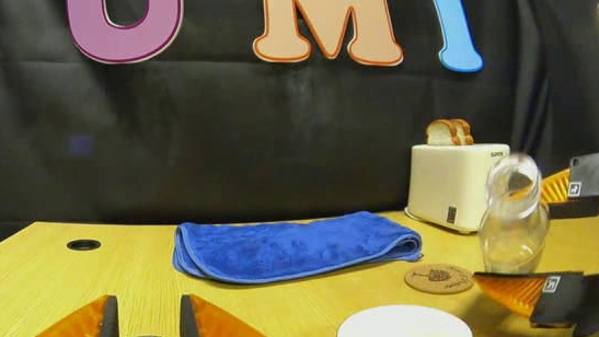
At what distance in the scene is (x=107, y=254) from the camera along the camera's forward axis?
0.43 meters

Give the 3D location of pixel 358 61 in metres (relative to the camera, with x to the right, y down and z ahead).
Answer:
(0.135, -0.235, 0.686)

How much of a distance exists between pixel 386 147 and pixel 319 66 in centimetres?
23.2

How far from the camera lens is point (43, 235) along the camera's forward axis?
45.9cm

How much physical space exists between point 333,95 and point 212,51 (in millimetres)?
251

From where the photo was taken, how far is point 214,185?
64.9cm

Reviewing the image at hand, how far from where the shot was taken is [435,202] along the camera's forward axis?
2.091ft

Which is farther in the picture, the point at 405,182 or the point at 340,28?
the point at 405,182

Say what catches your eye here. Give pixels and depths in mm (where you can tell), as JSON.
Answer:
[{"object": "coaster", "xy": [438, 278]}, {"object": "blue towel", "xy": [294, 245], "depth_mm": 462}]

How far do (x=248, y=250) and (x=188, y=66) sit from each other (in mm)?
394

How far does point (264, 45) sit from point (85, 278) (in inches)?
20.99

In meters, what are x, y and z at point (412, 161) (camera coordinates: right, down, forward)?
(0.249, -0.013, 0.737)

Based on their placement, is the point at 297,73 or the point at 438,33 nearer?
the point at 297,73

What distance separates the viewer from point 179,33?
0.58 meters

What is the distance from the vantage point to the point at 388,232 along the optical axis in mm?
510

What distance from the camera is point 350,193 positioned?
2.404 ft

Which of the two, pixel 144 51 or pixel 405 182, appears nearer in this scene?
pixel 144 51

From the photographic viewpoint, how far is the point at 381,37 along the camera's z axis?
0.69 meters
